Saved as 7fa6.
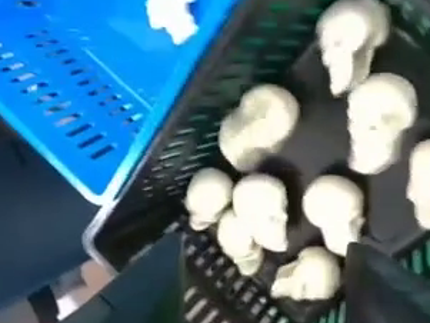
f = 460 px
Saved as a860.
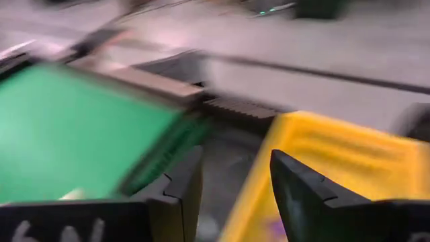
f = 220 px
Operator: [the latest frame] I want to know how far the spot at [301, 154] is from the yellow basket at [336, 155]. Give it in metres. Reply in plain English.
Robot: Measured in 3D, the distance from the spot at [301, 154] to the yellow basket at [336, 155] is 0.031 m.
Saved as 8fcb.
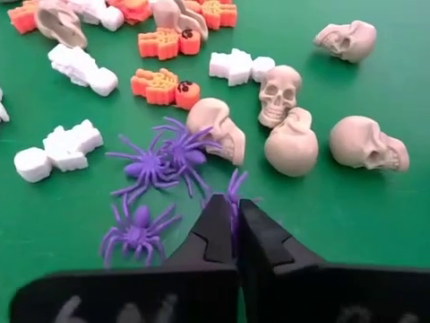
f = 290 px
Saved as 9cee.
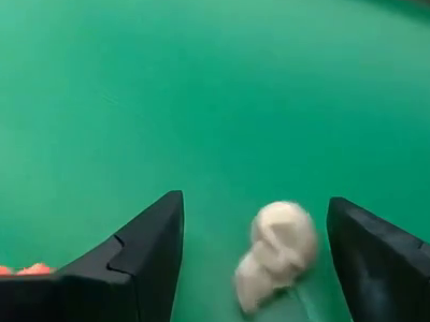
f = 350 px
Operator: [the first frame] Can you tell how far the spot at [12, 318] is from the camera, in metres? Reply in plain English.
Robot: The camera is separated from the spot at [12, 318] by 0.670 m.
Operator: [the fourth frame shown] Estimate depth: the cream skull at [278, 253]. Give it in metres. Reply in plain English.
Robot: From the lens, the cream skull at [278, 253] is about 0.106 m away.
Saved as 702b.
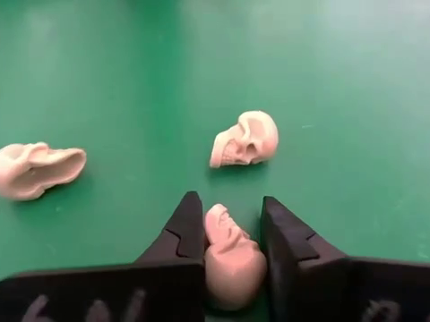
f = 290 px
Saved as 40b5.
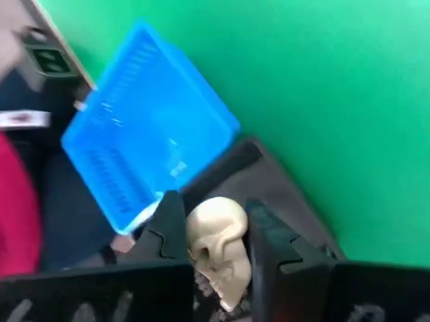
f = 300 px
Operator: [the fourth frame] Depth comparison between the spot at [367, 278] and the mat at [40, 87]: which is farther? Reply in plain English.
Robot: Of the spot at [367, 278] and the mat at [40, 87], the camera is farther from the mat at [40, 87].
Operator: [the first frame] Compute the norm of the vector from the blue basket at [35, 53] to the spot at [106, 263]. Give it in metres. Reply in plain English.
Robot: The segment joining the blue basket at [35, 53] and the spot at [106, 263] has a length of 0.103 m.
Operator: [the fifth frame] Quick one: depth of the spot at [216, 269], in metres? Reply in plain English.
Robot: Measured from the camera, the spot at [216, 269] is 0.077 m away.
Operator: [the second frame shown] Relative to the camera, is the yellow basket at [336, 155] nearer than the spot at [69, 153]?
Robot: yes
